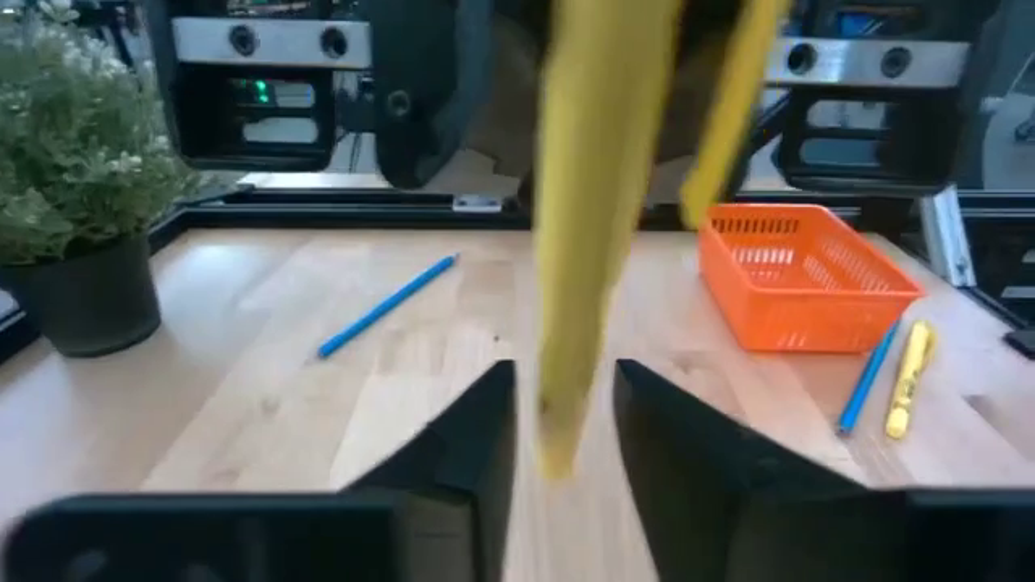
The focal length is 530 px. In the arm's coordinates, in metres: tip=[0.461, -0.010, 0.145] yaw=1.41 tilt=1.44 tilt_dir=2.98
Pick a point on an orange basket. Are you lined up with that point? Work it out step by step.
Orange basket: at (804, 275)
Where the gripper would land if lowered straight down: below the image
Offset right in the image ≈ 0.236 m
Offset up in the image ≈ 0.320 m
Image right, in the arm's axes = (cos(yaw), sin(yaw)) = (cos(1.41), sin(1.41)) = (0.160, 0.987)
Image up, in the arm's axes = (-sin(yaw), cos(yaw)) = (-0.987, 0.160)
Move = offset right × image right + offset up × image up = 0.236 × (0.160, 0.987) + 0.320 × (-0.987, 0.160) = (-0.278, 0.284) m
Goal = tip + move = (0.461, -0.010) + (-0.278, 0.284) = (0.183, 0.274) m
Distance to move = √((-0.278)² + 0.284²) = 0.397 m
Lined up (within 0.02 m)? 0.397 ≥ 0.02, so no
